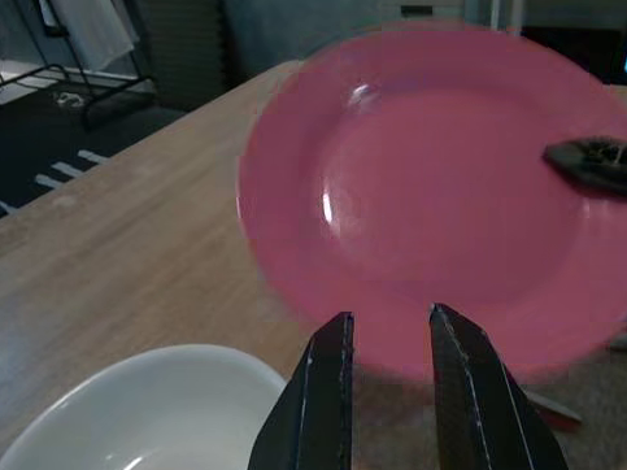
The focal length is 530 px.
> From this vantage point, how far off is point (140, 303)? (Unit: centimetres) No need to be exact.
Roughly 44 cm.
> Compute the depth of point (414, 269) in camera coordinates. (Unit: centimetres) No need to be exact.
Close to 26 cm.
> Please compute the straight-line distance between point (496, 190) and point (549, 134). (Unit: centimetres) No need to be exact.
approx 5 cm
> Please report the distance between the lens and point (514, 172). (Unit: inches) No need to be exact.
11 in or so.
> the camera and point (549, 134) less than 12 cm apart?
No
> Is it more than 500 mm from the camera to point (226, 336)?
No
